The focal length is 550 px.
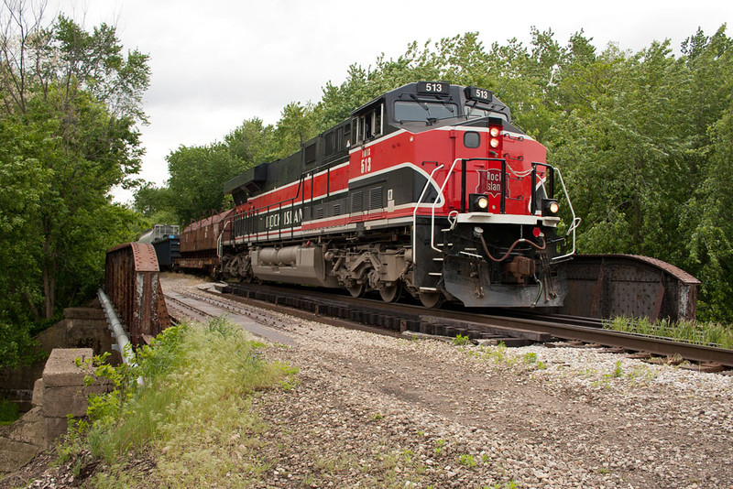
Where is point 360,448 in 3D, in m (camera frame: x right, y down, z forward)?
(-0.04, 1.36, 3.64)

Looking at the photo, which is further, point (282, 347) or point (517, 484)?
point (282, 347)

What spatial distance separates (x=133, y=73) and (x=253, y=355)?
24284mm

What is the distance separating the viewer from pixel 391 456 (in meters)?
3.44

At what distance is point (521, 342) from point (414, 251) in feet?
7.35

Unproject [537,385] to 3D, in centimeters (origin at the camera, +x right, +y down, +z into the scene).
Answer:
(163, 135, 523)

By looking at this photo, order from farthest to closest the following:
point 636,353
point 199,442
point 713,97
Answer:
point 713,97 > point 636,353 > point 199,442

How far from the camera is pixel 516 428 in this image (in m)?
4.02

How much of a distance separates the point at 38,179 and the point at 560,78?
1477 inches

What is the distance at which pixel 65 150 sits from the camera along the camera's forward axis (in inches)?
719

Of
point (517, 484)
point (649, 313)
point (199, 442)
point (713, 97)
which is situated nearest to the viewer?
point (517, 484)

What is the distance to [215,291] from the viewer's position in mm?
18406

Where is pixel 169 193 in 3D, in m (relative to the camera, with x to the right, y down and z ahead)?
(-16.46, -4.24, 45.59)

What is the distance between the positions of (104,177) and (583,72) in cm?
2372

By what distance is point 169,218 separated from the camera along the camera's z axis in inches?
2778

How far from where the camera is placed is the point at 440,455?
3.46m

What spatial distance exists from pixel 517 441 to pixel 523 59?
134ft

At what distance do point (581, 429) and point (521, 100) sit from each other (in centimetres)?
2397

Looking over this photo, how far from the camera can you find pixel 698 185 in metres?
11.5

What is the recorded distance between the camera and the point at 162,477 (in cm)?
348

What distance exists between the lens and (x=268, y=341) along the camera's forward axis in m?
7.94

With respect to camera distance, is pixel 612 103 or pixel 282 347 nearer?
pixel 282 347

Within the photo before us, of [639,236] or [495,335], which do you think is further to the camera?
[639,236]
